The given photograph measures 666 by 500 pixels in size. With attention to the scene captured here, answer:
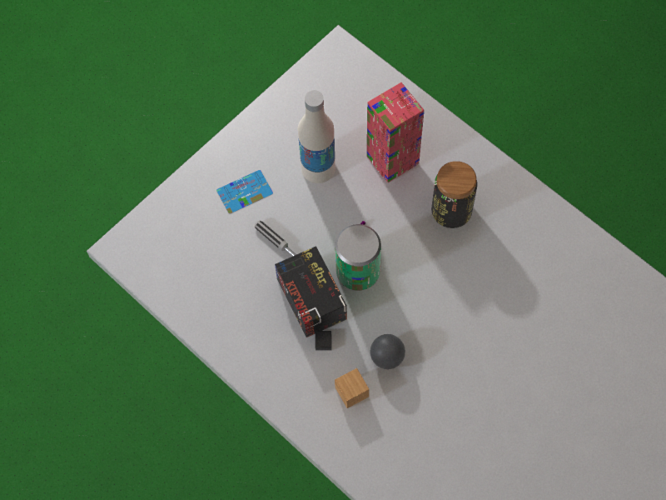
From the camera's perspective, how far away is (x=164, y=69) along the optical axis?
3031 mm

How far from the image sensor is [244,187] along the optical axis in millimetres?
2093

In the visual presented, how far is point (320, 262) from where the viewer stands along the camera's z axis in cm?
196.2

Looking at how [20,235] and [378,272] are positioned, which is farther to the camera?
[20,235]

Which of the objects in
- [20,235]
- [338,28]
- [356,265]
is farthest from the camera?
[20,235]

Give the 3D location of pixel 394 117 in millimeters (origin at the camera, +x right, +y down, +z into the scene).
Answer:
(99, -213, 1935)

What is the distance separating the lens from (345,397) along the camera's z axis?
1.890 meters

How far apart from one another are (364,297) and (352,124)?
33.3 cm

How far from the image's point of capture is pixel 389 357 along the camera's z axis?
1905mm

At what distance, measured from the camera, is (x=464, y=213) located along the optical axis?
2.007 meters

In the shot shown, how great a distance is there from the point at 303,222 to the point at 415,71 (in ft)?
3.497

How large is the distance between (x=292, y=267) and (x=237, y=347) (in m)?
0.161

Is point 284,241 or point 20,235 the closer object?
point 284,241

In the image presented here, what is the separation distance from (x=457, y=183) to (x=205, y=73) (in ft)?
4.068

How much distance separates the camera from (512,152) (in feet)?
9.559

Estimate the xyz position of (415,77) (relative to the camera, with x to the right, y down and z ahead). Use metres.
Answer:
(0.205, -0.431, 3.007)

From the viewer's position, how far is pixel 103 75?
3.027m
